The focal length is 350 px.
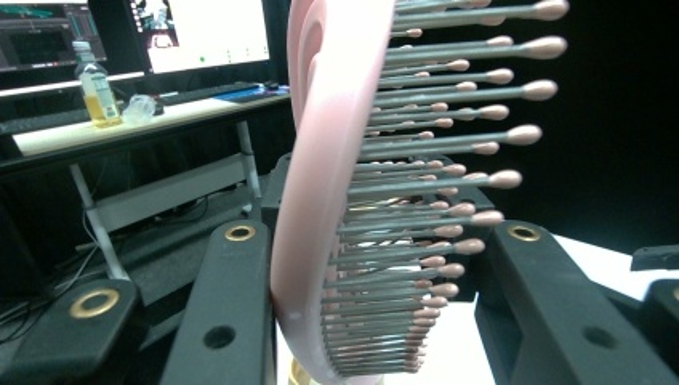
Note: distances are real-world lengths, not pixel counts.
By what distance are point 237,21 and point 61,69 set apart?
2.416ft

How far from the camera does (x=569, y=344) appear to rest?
5.0 cm

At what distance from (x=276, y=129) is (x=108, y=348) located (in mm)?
2447

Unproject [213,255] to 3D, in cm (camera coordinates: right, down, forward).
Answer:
(-2.6, 1.3, 7.1)

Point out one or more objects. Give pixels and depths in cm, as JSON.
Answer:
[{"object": "hairbrush", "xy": [321, 199], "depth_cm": 5.8}]

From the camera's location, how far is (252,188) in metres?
1.875

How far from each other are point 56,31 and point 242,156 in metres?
0.873

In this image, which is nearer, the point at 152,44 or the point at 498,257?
the point at 498,257

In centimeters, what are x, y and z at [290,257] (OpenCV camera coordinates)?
(-0.9, 1.1, 6.2)

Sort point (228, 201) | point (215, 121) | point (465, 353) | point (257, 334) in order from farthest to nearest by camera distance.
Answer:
point (228, 201) → point (215, 121) → point (465, 353) → point (257, 334)

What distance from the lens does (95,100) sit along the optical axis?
1046mm

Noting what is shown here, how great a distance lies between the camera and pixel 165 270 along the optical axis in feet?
5.295

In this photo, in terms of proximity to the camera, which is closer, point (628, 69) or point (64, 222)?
point (628, 69)

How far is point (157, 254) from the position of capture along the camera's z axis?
173.7 centimetres

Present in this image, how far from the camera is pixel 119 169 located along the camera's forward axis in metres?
1.683

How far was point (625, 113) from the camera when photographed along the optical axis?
498 mm

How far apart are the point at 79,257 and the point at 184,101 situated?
1.000 m

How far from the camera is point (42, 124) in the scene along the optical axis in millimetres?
1103
